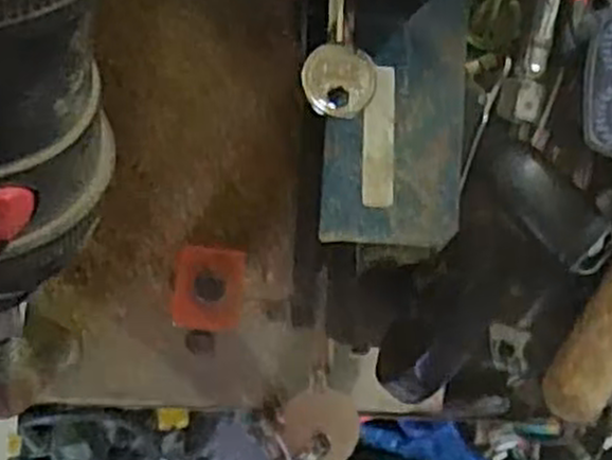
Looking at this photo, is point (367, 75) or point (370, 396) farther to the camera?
point (370, 396)

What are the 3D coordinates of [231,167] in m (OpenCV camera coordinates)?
(-0.027, -0.022, 0.303)

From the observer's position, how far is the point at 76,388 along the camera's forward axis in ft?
1.012

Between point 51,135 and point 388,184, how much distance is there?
180 mm

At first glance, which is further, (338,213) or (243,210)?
(243,210)

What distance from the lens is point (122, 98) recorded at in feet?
0.980

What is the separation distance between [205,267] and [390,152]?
3.15 inches

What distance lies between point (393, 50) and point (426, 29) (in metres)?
0.013

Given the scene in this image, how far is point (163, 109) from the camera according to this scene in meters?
0.300

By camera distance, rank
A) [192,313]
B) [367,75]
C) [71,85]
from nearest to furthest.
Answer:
1. [71,85]
2. [192,313]
3. [367,75]

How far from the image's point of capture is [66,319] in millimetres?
306

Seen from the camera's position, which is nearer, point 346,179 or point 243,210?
point 346,179

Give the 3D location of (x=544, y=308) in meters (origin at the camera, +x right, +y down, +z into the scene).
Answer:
(0.103, 0.034, 0.364)

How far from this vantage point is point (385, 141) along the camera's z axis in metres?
0.272

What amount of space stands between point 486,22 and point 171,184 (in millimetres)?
159

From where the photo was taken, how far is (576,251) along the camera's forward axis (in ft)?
1.139

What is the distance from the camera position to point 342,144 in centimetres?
27.0

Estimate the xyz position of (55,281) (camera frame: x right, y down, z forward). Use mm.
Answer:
(-91, 19, 304)

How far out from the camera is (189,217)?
30.9 centimetres

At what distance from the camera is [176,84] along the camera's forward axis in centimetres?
29.8

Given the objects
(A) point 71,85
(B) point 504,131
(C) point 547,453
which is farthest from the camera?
(C) point 547,453

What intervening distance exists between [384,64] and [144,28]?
0.087 m
